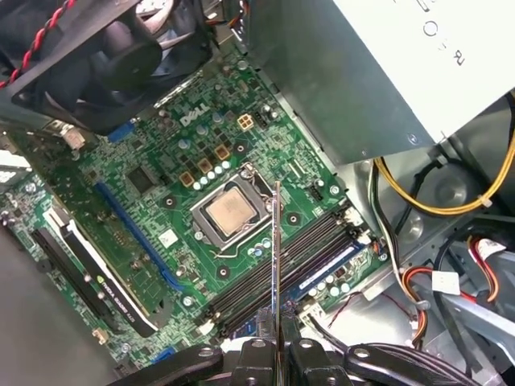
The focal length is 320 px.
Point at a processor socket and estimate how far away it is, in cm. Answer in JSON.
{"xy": [234, 211], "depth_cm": 26.7}
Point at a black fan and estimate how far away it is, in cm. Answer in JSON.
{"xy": [121, 56], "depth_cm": 15.4}
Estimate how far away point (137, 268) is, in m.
0.222
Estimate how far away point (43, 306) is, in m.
0.244
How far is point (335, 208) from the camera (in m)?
0.273
